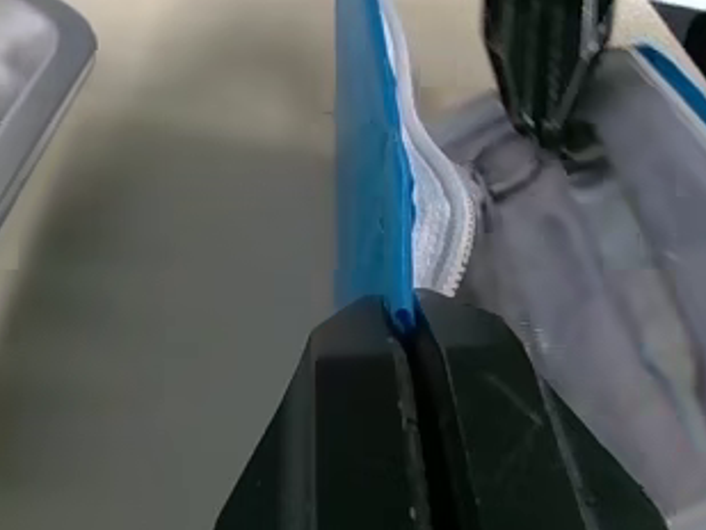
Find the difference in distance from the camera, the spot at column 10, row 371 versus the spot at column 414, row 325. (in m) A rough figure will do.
Around 0.09 meters deeper.
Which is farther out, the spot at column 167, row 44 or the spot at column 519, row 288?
Farther: the spot at column 167, row 44
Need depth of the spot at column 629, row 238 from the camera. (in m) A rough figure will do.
Its depth is about 0.19 meters.
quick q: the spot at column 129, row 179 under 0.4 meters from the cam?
yes
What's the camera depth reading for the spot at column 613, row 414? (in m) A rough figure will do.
The depth is 0.17 meters.
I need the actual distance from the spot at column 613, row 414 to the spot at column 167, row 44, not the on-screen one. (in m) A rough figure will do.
Close to 0.21 meters.
